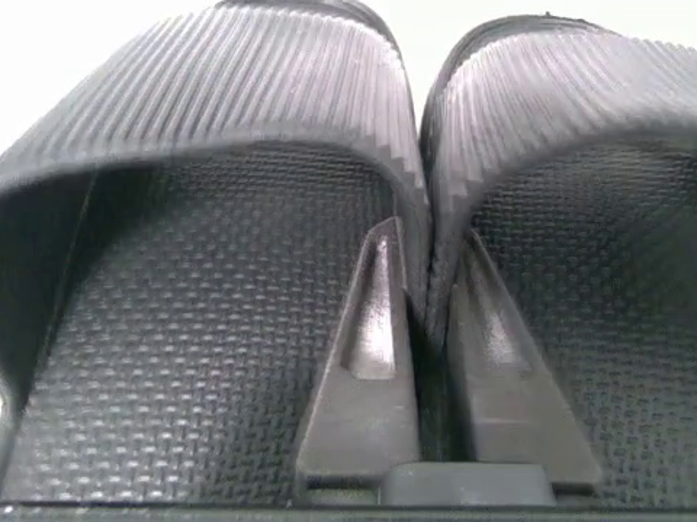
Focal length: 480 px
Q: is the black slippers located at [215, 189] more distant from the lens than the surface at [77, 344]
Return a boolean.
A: true
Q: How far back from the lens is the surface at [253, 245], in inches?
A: Roughly 5.5 inches.
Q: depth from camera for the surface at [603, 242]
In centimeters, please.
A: The surface at [603, 242] sits about 13.4 centimeters away.
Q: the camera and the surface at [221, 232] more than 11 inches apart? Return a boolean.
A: false
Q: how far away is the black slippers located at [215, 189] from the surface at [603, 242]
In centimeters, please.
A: About 11.7 centimeters.
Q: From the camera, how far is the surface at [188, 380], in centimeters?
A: Somewhere near 10.7 centimeters.
